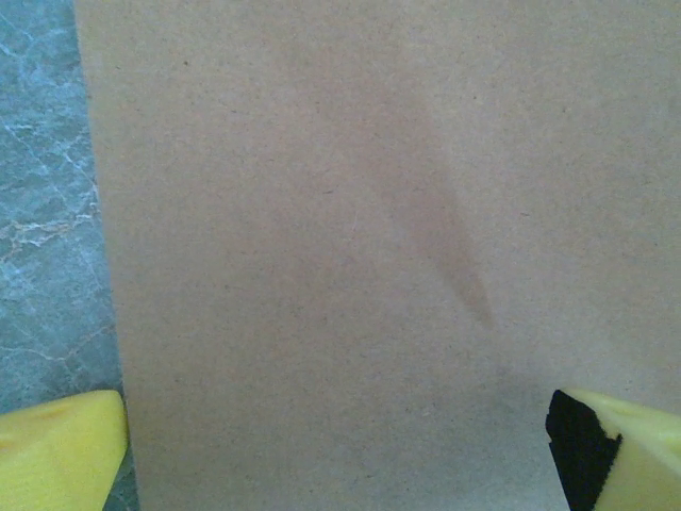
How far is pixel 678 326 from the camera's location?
0.11m

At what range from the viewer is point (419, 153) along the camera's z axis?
0.332ft

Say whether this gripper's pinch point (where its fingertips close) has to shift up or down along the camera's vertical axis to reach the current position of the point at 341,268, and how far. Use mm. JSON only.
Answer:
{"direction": "up", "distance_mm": 32}

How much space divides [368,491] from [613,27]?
0.433ft

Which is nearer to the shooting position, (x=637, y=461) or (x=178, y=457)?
(x=637, y=461)

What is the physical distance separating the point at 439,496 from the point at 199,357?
6.8 cm

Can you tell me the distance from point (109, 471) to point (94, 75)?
8.4 cm

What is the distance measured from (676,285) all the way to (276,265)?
4.12 inches

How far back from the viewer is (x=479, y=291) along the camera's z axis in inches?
4.05

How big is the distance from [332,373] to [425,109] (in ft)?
0.22

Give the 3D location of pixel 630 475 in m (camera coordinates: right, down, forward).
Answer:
(0.048, 0.035, 0.067)

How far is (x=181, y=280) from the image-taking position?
0.09 meters

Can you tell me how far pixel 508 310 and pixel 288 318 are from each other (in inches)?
2.13

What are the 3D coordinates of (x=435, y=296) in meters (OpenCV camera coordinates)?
(0.024, 0.010, 0.102)

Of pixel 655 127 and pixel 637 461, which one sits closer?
pixel 637 461

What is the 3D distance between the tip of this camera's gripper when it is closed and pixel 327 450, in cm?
1.3

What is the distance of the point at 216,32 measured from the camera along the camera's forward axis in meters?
0.09

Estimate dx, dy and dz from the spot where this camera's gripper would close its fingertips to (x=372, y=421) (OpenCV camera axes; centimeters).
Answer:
(0.8, 0.5, 0.7)

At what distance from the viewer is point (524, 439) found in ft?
0.34

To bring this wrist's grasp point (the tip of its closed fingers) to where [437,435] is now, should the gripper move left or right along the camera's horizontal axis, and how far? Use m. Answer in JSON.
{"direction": "right", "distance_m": 0.024}

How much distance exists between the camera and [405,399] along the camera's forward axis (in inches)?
3.99

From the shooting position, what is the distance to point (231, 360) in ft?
0.32

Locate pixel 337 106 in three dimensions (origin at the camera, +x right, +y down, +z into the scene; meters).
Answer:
(0.001, -0.035, 0.099)

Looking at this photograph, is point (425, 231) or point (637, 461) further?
point (425, 231)

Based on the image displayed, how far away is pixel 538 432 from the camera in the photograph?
105 mm
